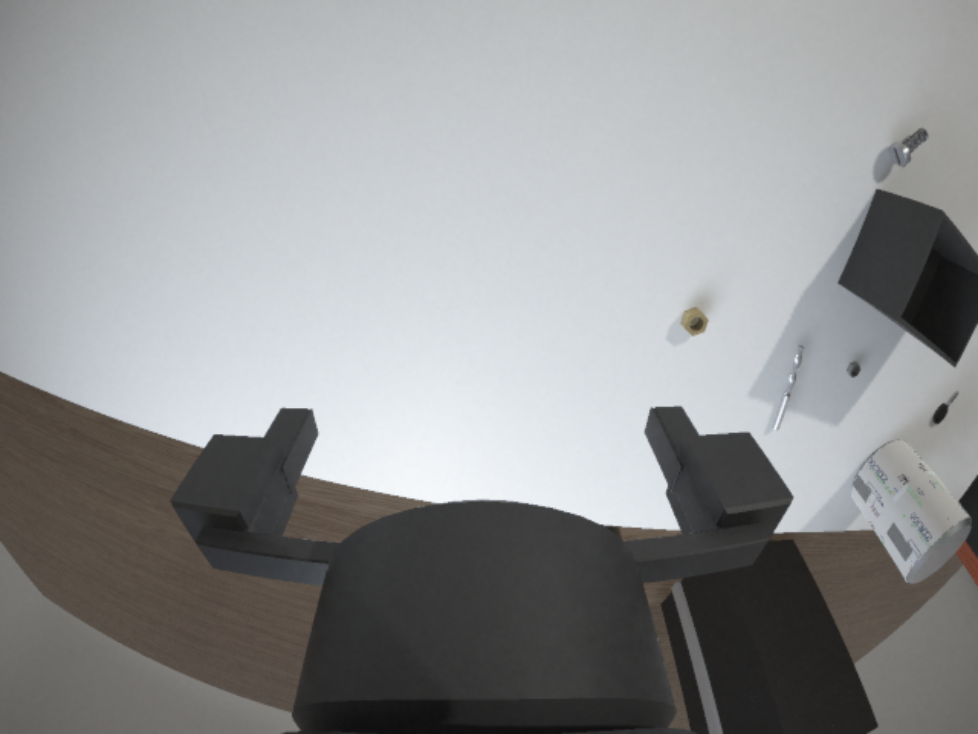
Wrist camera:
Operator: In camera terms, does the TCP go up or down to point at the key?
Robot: Down from the camera's view.
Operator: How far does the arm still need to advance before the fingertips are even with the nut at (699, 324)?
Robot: Around 3.6 inches forward.
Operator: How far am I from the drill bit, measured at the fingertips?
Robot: Roughly 8.7 inches.
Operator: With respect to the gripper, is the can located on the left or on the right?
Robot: My answer: right.
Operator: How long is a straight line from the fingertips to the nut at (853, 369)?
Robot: 10.5 inches, roughly.
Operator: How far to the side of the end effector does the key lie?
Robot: 16.6 inches right, roughly.
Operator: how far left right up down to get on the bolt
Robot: 9.4 inches right and 4.4 inches up in the gripper's own frame.
